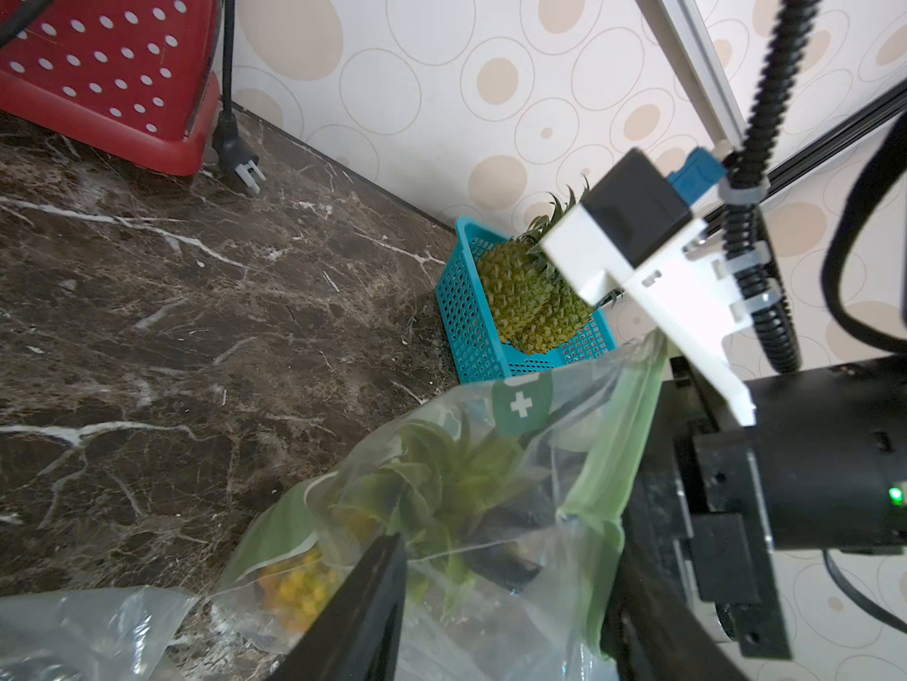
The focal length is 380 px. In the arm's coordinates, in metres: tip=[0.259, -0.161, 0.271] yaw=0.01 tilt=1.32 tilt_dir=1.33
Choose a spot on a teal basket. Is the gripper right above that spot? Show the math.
Teal basket: pixel (486, 360)
Going straight down, the gripper lands at: (202, 653)
Offset right in the picture ≈ 0.153 m
Offset up in the picture ≈ 0.258 m
Picture right, in the arm's axes = (cos(yaw), sin(yaw)) = (cos(0.01), sin(0.01)) = (1.000, 0.010)
Picture up, in the arm's axes = (-sin(yaw), cos(yaw)) = (-0.010, 1.000)
Move = offset right * picture right + offset up * picture up = 0.153 * (1.000, 0.010) + 0.258 * (-0.010, 1.000) = (0.150, 0.260) m
Target = tip + move = (0.259, -0.161) + (0.150, 0.260) = (0.409, 0.099) m
Length of the move = sqrt(0.150^2 + 0.260^2) = 0.300 m
Lined up (within 0.02 m)? 0.300 >= 0.02, so no
